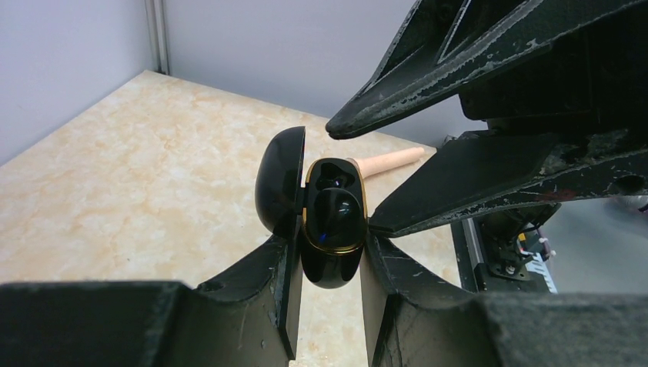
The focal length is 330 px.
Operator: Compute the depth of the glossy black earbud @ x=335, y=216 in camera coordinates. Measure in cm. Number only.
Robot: 11
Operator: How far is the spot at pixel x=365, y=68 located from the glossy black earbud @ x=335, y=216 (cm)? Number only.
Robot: 71
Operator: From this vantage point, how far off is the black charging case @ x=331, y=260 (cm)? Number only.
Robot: 11
